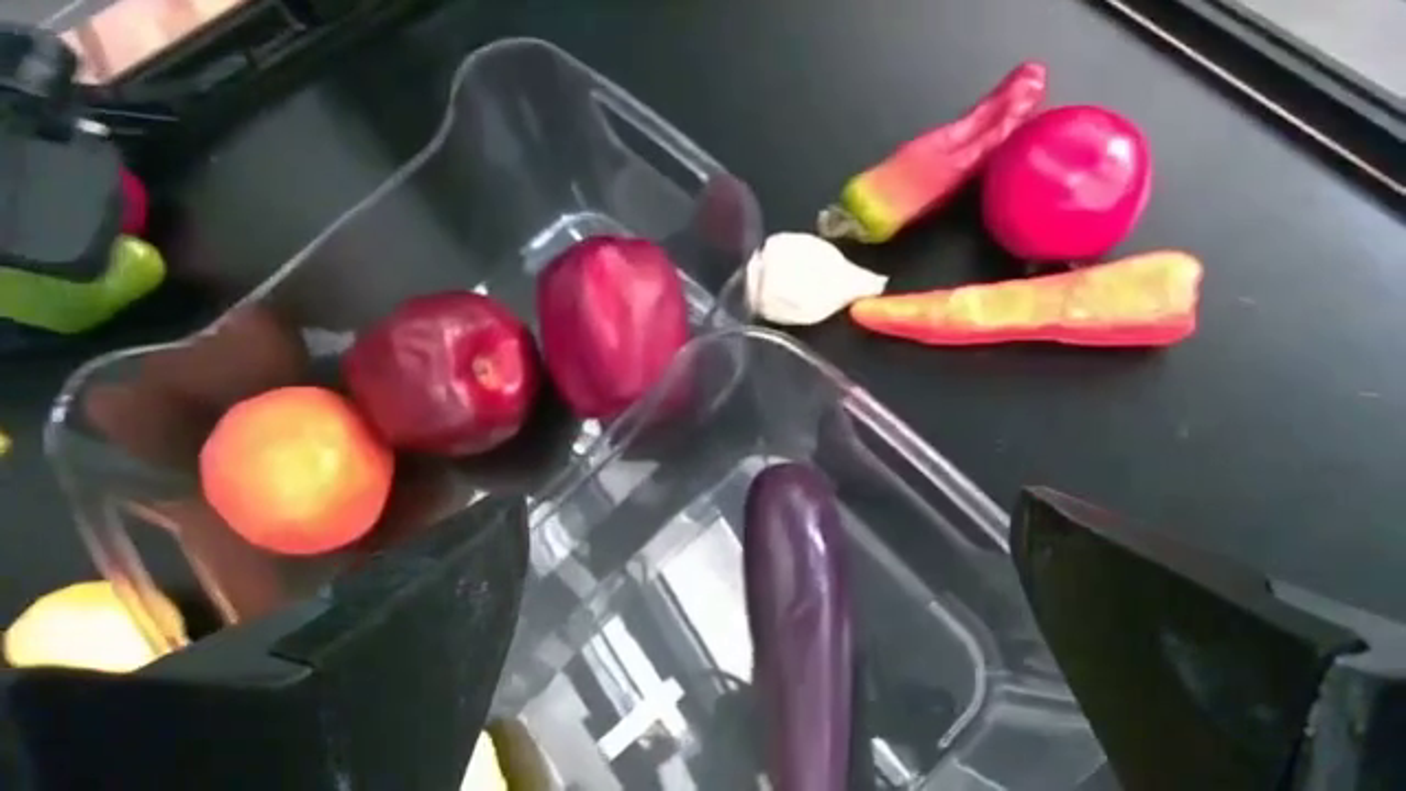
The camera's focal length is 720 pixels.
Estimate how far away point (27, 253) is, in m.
0.281
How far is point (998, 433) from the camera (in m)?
0.329
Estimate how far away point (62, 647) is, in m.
0.305
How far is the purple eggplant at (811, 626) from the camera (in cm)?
28.5
